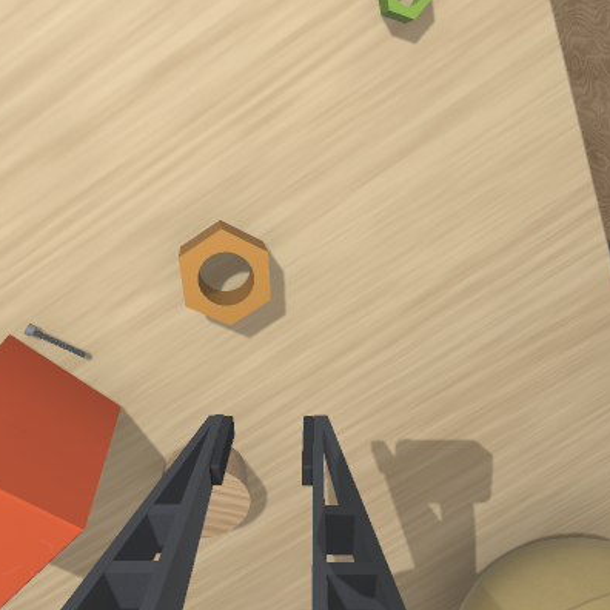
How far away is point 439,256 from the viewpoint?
0.205m

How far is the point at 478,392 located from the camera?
0.776 ft

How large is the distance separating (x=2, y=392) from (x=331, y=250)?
13.1 cm

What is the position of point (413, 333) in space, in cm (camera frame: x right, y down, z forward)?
(5.1, 1.4, 21.6)

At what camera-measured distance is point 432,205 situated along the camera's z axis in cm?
19.6

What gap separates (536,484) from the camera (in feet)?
0.891

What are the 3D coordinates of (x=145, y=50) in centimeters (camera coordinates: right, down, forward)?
(-5.1, -8.2, 15.9)

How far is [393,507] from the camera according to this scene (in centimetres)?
25.6

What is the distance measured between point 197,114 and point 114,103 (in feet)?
0.089

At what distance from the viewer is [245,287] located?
18.7 cm

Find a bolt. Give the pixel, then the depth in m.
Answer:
[60,344], 0.184 m

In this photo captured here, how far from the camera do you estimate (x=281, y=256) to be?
0.191 meters

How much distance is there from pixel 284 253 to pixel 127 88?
0.253 ft

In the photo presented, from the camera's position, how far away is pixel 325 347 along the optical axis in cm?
21.0

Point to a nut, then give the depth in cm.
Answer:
(217, 299), 18.1 cm

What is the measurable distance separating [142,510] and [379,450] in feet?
0.609
